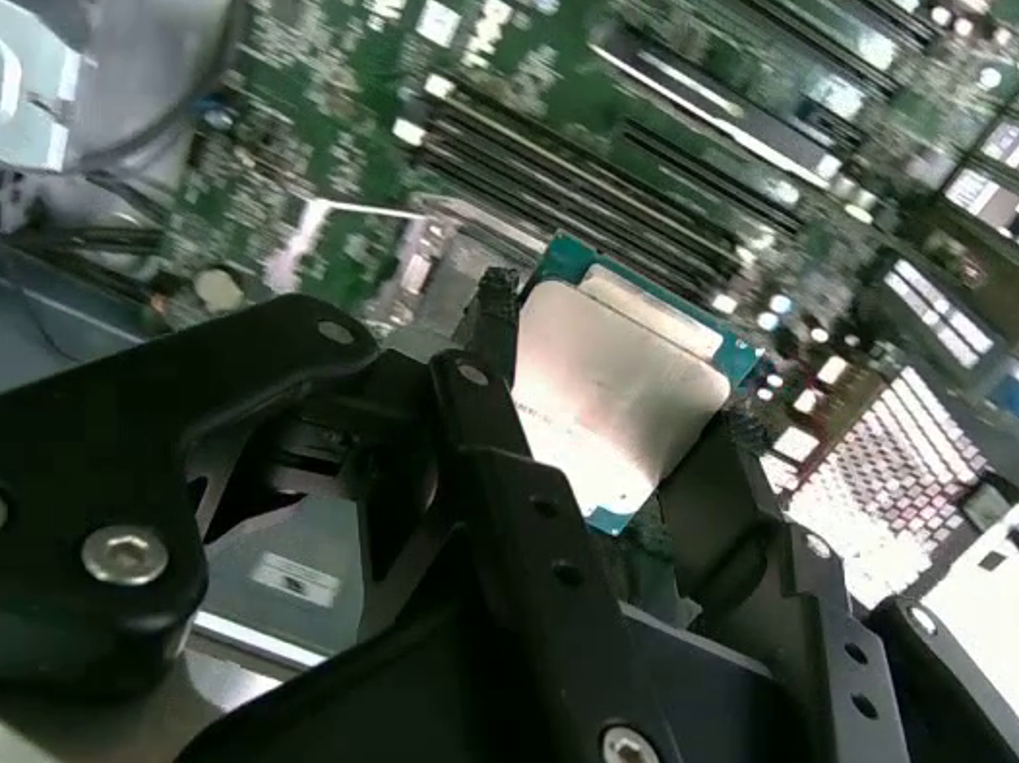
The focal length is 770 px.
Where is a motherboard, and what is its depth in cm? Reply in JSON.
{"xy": [733, 132], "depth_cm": 24.7}
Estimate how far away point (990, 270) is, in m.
0.267
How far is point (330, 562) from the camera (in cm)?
31.4
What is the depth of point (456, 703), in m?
0.069
